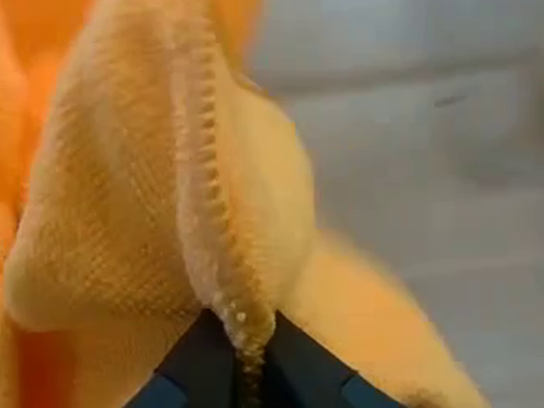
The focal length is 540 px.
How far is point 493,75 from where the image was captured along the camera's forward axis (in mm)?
273

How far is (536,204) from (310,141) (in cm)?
10.6

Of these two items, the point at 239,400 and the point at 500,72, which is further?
the point at 500,72

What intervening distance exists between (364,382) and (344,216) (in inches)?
7.13

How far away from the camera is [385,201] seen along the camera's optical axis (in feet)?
0.840

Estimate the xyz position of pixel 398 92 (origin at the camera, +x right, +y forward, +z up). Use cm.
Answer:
(5.8, 26.7, 5.2)

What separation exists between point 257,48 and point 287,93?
27 mm

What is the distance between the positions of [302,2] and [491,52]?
0.303ft

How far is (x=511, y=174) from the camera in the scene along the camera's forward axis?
26.4 centimetres

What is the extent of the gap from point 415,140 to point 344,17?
0.069 meters

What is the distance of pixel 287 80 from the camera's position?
0.863 ft

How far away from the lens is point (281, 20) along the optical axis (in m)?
0.269

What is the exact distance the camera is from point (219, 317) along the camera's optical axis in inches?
3.44

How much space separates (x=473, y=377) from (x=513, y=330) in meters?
0.027

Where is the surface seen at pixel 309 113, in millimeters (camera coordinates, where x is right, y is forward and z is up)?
(16, 261, 42)

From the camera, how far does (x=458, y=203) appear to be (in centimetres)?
25.9

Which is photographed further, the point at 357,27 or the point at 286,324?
the point at 357,27

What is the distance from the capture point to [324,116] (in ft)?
0.857

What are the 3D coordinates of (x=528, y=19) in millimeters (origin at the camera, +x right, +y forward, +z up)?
(120, 281, 87)

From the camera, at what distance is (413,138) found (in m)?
0.263

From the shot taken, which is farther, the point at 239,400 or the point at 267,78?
the point at 267,78
